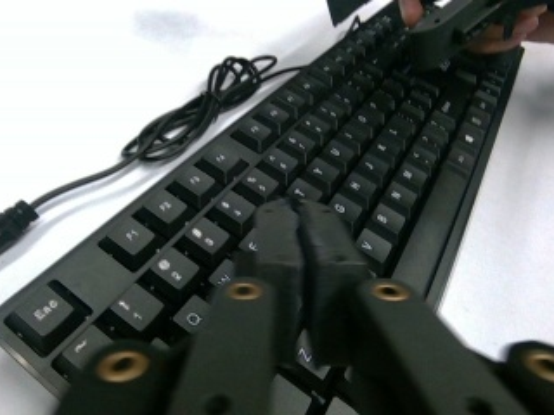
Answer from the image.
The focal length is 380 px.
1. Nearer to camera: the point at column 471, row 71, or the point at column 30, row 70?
The point at column 30, row 70.
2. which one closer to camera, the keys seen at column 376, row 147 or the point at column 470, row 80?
The keys seen at column 376, row 147.
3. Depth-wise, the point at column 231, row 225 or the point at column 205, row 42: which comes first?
The point at column 231, row 225.
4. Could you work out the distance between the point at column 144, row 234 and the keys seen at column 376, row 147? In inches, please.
5 inches.
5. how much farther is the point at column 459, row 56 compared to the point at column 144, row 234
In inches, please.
7 inches.
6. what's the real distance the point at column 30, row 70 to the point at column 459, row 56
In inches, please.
13 inches.
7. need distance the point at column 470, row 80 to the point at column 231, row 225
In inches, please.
9 inches.
